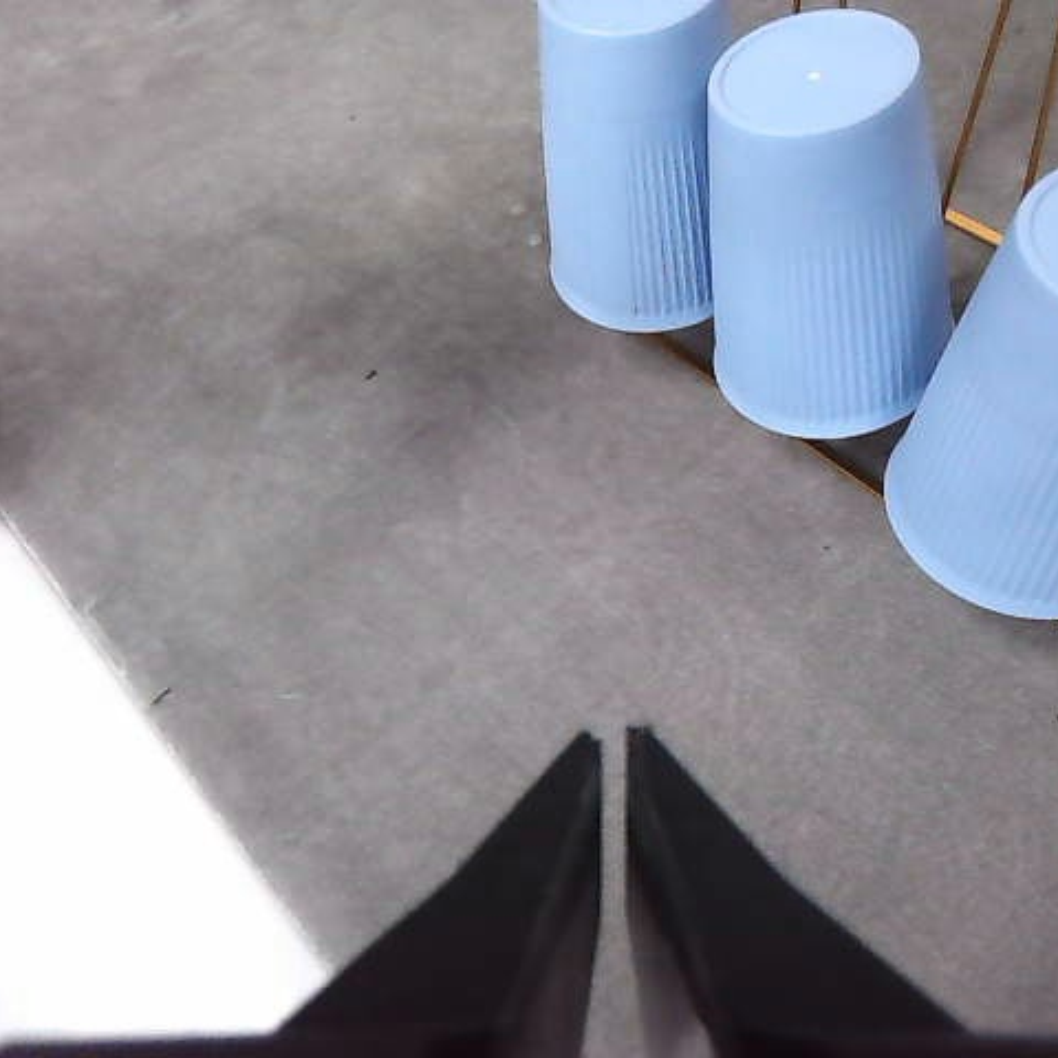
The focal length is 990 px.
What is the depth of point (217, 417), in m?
0.437
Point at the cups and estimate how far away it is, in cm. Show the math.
Location: (825, 217)
Opposite edges: (711, 229), (943, 220)
Size in the image = sqrt((943 - 711)^2 + (229 - 220)^2) = 232 px
Actual size ≈ 6.7 cm
Distance = focal length * actual size / size in the image = 990 * 6.7 / 232 = 28.6 cm
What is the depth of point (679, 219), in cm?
33.0
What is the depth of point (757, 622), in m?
0.348
